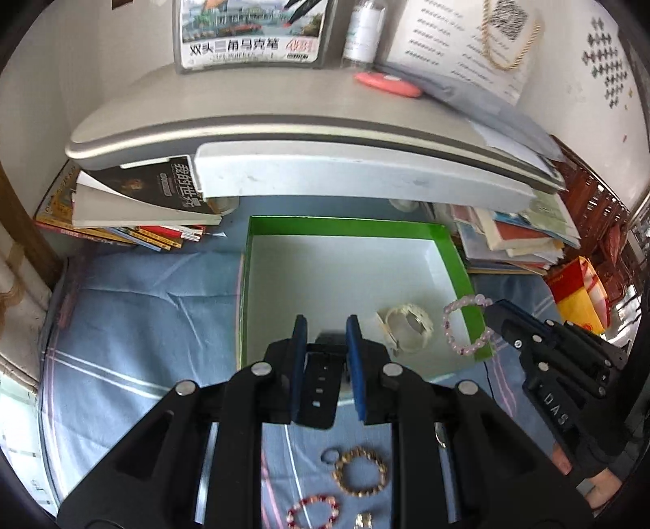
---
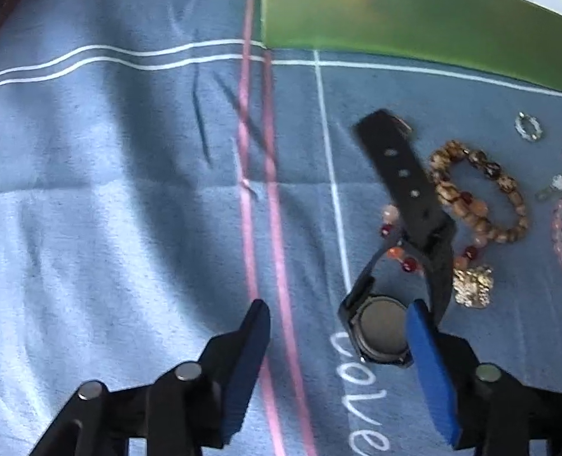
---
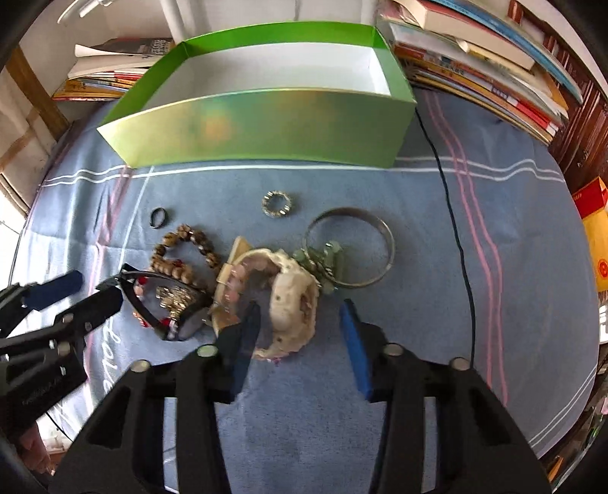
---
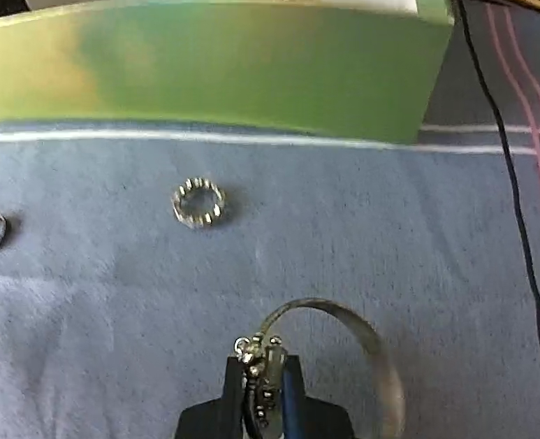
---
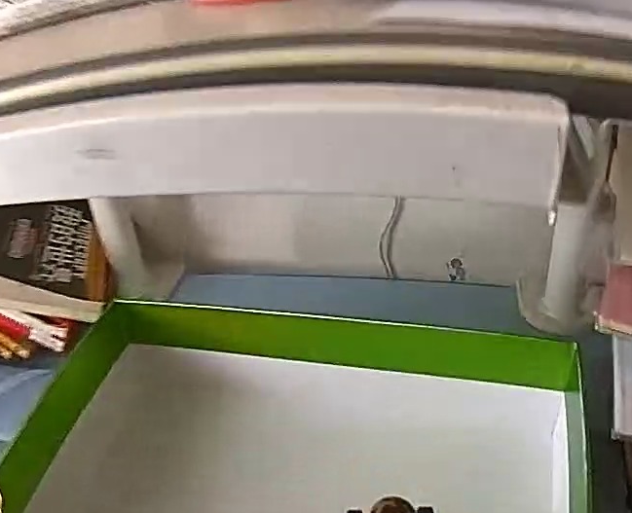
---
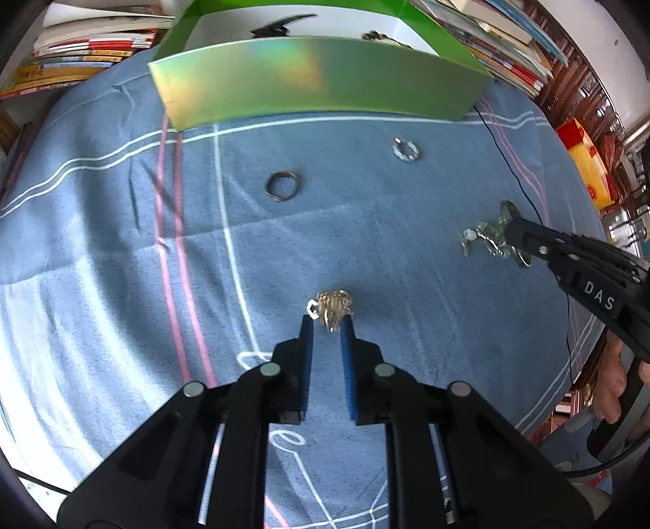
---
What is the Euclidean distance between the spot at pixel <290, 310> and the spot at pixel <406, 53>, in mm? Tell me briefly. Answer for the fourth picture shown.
About 105 millimeters.
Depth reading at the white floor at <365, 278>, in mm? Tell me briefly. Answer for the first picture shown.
The camera is 347 millimeters from the white floor at <365, 278>.
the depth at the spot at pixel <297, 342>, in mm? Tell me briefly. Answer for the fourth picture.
It's 150 millimeters away.
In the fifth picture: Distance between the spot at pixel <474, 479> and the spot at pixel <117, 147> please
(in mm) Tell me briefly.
I'd say 250 millimeters.
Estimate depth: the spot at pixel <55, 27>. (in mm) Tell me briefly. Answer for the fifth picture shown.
The spot at pixel <55, 27> sits about 272 millimeters away.
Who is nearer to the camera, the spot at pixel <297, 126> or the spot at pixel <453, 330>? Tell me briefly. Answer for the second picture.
The closer one is the spot at pixel <453, 330>.
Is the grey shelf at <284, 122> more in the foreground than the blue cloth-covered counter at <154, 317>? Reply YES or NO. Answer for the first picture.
YES
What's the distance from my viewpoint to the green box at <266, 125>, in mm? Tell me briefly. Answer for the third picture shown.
Looks like 152 millimeters.
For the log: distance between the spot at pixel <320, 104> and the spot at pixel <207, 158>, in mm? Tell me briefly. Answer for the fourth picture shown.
I'd say 56 millimeters.
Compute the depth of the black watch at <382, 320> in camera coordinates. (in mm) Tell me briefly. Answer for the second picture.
Approximately 148 millimeters.
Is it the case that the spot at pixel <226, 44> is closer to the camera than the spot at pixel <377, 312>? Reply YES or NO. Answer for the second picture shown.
NO
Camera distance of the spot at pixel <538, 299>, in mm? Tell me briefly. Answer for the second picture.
154 millimeters from the camera.
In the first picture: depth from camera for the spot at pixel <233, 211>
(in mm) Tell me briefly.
Looks like 390 millimeters.
